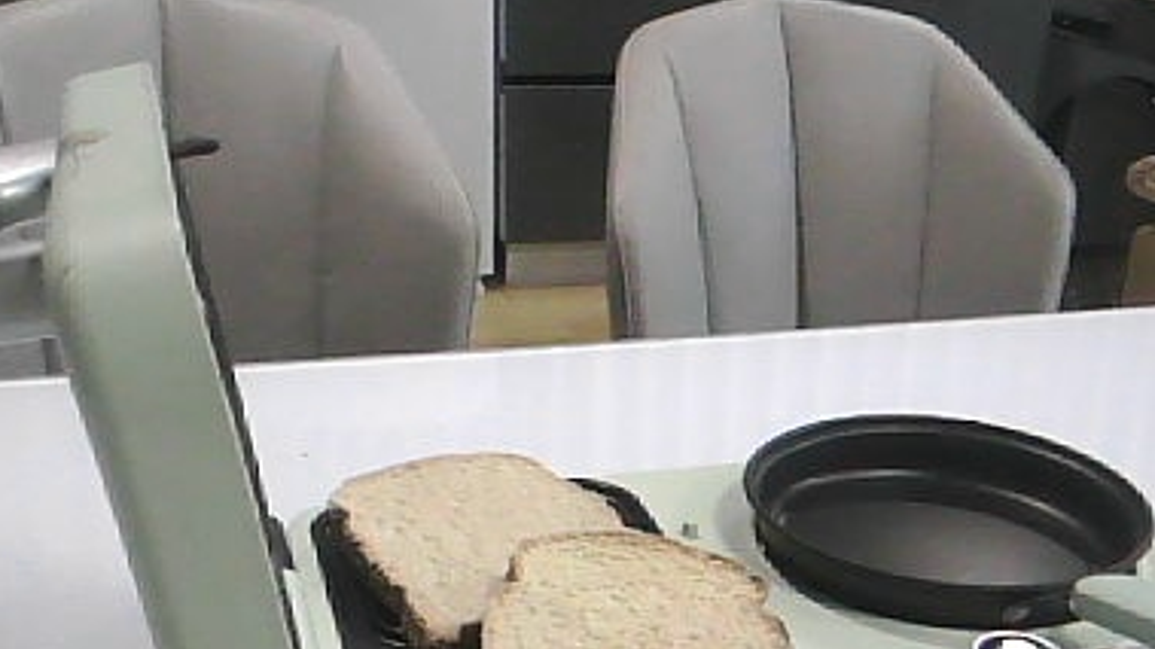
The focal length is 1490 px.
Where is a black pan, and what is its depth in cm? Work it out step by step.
Location: (924, 519)
Edge pixels: (750, 504), (1151, 541)
Apparent span = √((1151 - 750)² + (541 - 504)²) = 403 px
Physical span ≈ 15.8 cm
Depth = focal length · physical span / apparent span = 1490 · 15.8 / 403 = 58.4 cm
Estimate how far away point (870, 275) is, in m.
1.494
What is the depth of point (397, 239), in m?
1.285
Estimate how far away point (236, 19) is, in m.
1.308
